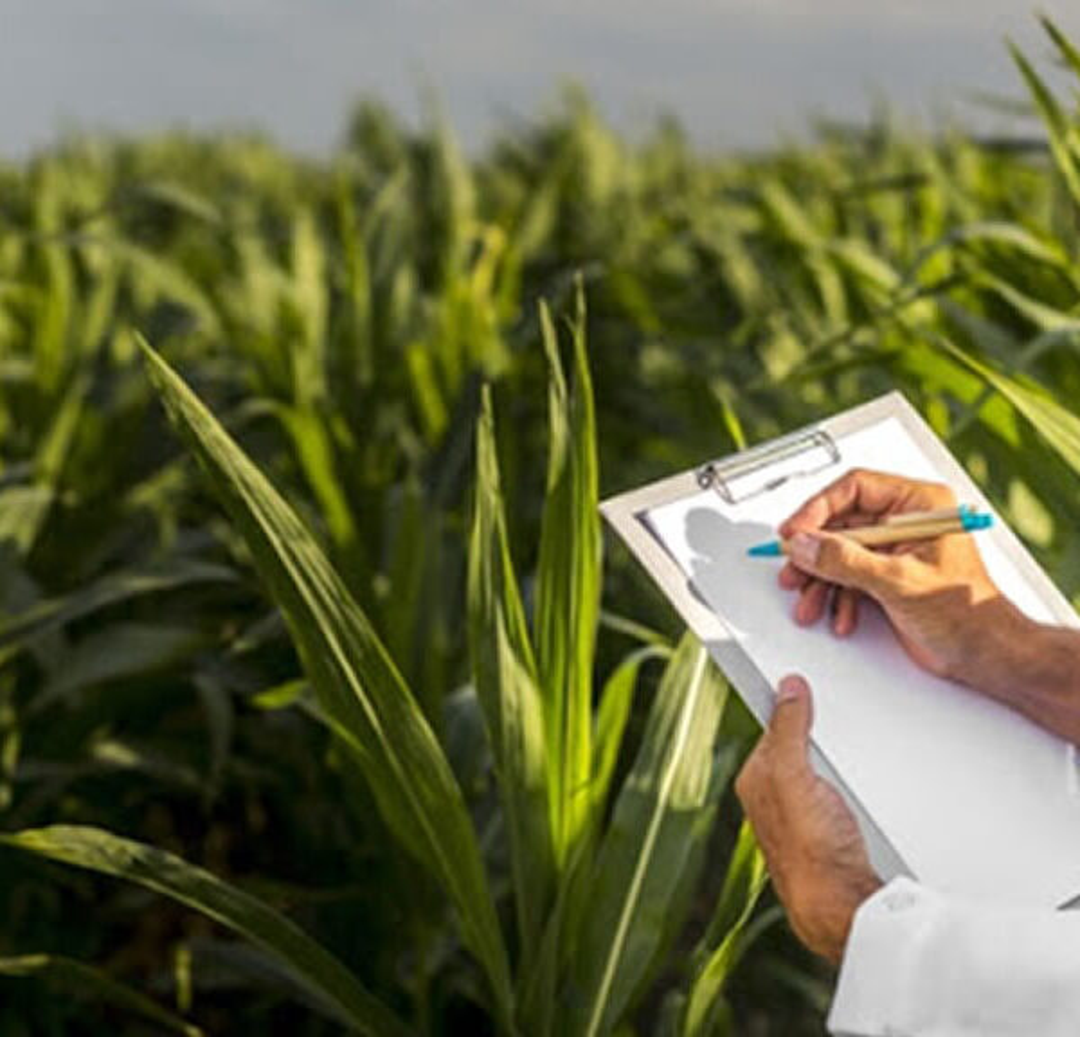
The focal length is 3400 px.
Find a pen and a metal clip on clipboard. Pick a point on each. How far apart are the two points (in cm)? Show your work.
Pen: pixel (899, 530), depth ≈ 191.3 cm
Metal clip on clipboard: pixel (769, 465), depth ≈ 196.0 cm
Offset in the image plane ≈ 7.9 cm
Depth offset = 196.0 - 191.3 = 4.7 cm
Distance = √(offset in the image plane² + depth offset²) = √(7.9² + 4.7²) = 9.2 cm
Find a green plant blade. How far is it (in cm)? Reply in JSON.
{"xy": [353, 677], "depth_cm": 202.8}
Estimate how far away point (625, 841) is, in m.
2.084
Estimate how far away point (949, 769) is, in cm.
187.5
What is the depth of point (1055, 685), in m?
1.901
